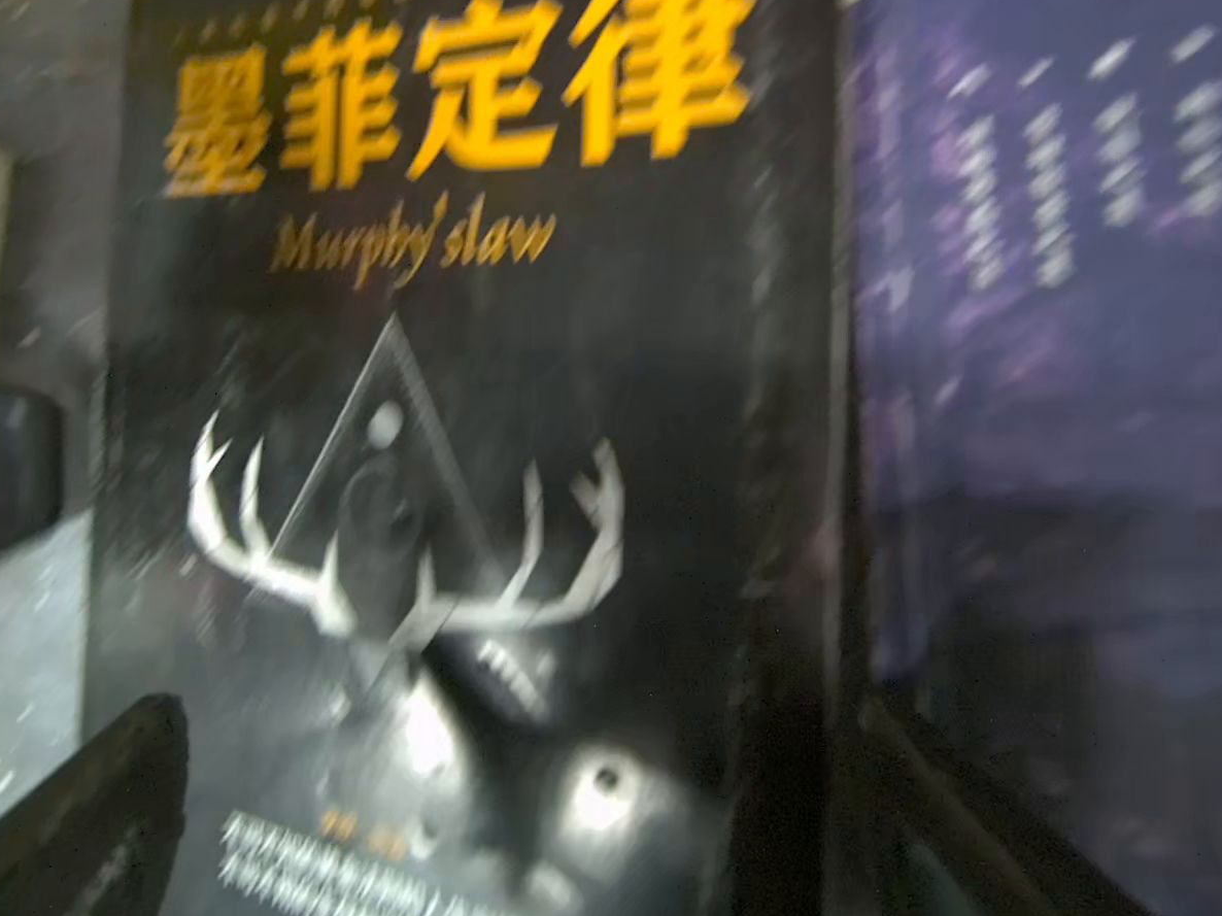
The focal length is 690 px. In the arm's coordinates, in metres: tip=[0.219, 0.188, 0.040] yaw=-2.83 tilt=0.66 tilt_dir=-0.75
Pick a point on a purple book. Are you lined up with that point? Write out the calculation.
Purple book: pixel (1217, 354)
Spot straight below the gripper: (569, 696)
Gap right in the image ≈ 0.091 m
Gap up in the image ≈ 0.052 m
Image right, in the arm's axes = (cos(yaw), sin(yaw)) = (cos(-2.83), sin(-2.83)) = (-0.952, -0.307)
Image up, in the arm's axes = (-sin(yaw), cos(yaw)) = (0.307, -0.952)
Move = gap right × image right + gap up × image up = 0.091 × (-0.952, -0.307) + 0.052 × (0.307, -0.952) = (-0.071, -0.077) m
Goal = tip + move = (0.219, 0.188) + (-0.071, -0.077) = (0.148, 0.111) m
Length of the move = √((-0.071)² + (-0.077)²) = 0.105 m
Lined up (within 0.02 m)? 0.105 ≥ 0.02, so no
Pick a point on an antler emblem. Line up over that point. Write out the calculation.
Antler emblem: pixel (434, 608)
Spot straight below the gripper: (569, 696)
Gap right in the image ≈ -0.025 m
Gap up in the image ≈ 0.011 m
Image right, in the arm's axes = (cos(yaw), sin(yaw)) = (cos(-2.83), sin(-2.83)) = (-0.952, -0.307)
Image up, in the arm's axes = (-sin(yaw), cos(yaw)) = (0.307, -0.952)
Move = gap right × image right + gap up × image up = -0.025 × (-0.952, -0.307) + 0.011 × (0.307, -0.952) = (0.027, -0.003) m
Goal = tip + move = (0.219, 0.188) + (0.027, -0.003) = (0.246, 0.185) m
Length of the move = √(0.027² + (-0.003)²) = 0.027 m
Lined up before the move (within 0.02 m)? 0.027 ≥ 0.02, so no
